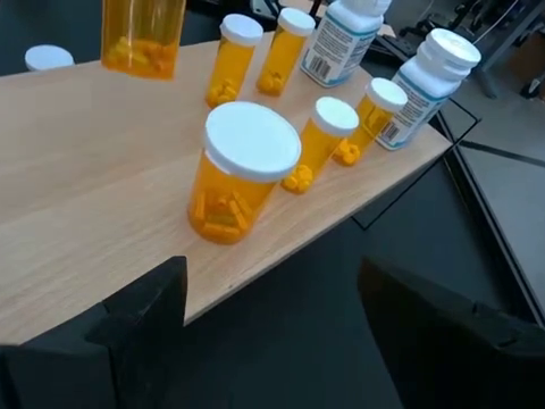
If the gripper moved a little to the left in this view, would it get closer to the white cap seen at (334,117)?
no
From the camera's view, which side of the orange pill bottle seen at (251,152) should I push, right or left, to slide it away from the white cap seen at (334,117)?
right
